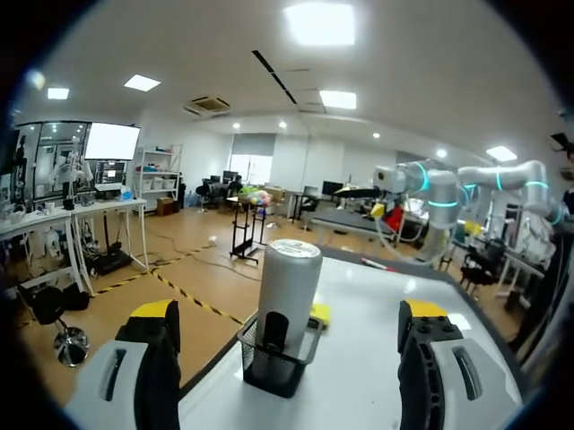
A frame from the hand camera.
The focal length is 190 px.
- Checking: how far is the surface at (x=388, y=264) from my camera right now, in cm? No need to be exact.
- Around 69 centimeters
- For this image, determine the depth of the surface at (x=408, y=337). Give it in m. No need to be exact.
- Around 0.06 meters
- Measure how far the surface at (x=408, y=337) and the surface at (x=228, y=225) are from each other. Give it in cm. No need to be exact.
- Around 399 centimeters
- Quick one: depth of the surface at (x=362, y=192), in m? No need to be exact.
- Around 0.53 meters
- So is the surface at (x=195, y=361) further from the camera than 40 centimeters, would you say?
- Yes
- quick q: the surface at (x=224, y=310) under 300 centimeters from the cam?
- Yes
